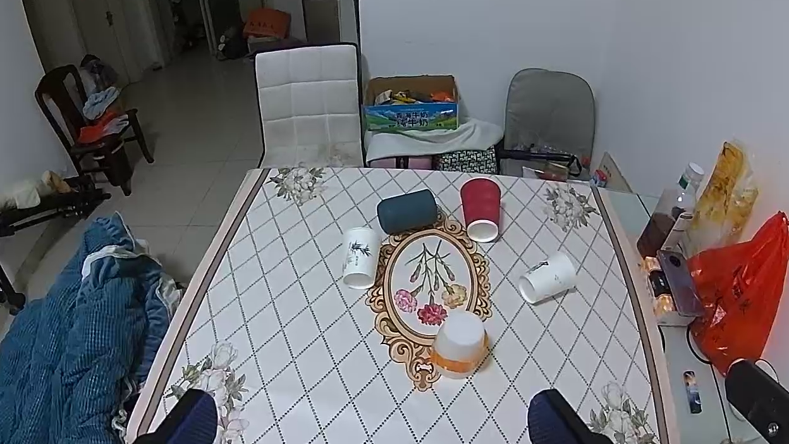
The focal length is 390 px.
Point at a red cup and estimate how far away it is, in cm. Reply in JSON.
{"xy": [480, 210], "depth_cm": 70.3}
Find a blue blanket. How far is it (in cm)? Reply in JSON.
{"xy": [51, 355], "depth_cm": 89.3}
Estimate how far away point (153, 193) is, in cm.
209.0
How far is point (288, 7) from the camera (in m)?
3.306
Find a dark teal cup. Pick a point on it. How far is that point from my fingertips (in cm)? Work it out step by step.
Where the fingertips would meet: pixel (369, 379), depth ≈ 13.1 cm
Dark teal cup: pixel (407, 211), depth ≈ 71.5 cm
Forward = object depth − fingertip depth = 71.5 − 13.1 = 58.4 cm
Right of the fingertips ≈ 7.1 cm
Down from the fingertips ≈ -16.0 cm
Distance = √(forward² + right² + down²) = √(58.4² + 7.1² + (-16.0)²) = 61.0 cm
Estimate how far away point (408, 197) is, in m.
0.723
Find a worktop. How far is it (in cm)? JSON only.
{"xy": [304, 355], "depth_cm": 58.8}
